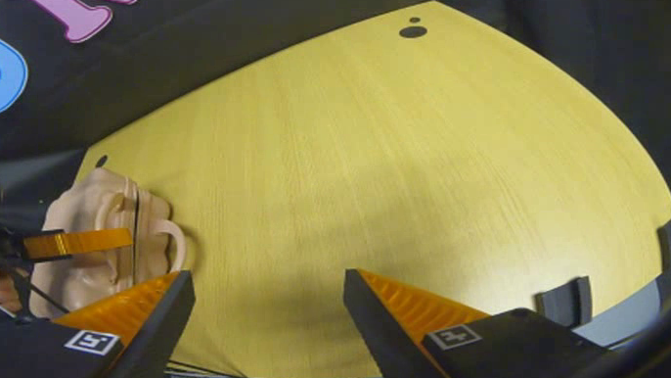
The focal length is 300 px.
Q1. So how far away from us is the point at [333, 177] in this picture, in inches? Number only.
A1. 14.9

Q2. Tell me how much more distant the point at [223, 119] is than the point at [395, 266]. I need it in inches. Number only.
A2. 8.7

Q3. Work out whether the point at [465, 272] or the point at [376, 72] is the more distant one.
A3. point at [376, 72]

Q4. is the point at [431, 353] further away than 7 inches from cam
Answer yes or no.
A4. No

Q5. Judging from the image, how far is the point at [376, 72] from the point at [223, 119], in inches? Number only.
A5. 11.8

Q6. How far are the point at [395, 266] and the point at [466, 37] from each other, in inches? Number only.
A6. 18.9

